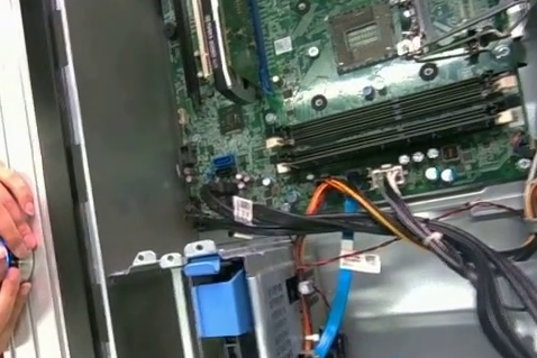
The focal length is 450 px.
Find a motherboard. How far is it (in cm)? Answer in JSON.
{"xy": [352, 67], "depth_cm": 32.1}
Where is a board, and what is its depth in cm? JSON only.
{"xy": [315, 9], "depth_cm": 33.2}
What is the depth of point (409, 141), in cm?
29.1
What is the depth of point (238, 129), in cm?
36.1
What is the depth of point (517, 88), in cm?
27.3
